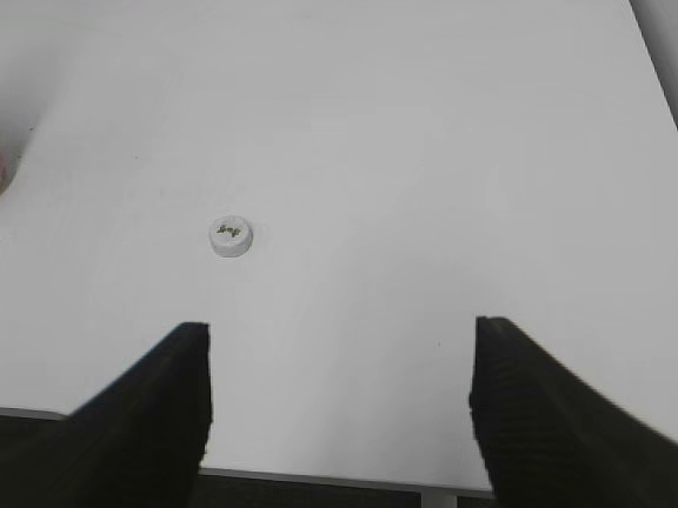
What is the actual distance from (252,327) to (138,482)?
0.30m

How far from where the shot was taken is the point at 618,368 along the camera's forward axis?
0.36 m

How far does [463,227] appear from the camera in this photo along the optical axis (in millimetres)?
428

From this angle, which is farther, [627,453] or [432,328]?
[432,328]

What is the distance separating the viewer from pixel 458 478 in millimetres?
328

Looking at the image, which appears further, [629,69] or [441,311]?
[629,69]

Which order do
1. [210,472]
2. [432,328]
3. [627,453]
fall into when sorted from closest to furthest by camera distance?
[627,453], [210,472], [432,328]

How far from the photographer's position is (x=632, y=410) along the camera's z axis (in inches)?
13.77

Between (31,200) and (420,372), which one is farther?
(31,200)

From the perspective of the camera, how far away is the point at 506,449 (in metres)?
0.10

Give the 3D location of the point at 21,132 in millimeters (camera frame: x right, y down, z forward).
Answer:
(-262, -101, 485)

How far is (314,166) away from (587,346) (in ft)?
0.79

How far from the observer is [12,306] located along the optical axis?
389 millimetres

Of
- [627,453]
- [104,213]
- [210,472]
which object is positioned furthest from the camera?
[104,213]

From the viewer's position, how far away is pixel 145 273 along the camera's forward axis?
0.40 metres

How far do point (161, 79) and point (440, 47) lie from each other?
0.861 feet

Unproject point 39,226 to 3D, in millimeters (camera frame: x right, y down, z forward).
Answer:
(-217, -20, 427)

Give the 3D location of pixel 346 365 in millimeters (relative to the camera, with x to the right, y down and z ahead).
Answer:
(5, 70, 365)

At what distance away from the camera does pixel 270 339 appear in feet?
1.23

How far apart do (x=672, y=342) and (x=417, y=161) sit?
0.22 m

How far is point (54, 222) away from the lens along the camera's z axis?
1.409 feet

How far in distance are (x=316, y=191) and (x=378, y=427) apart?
0.618 feet

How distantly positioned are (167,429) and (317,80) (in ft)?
1.54
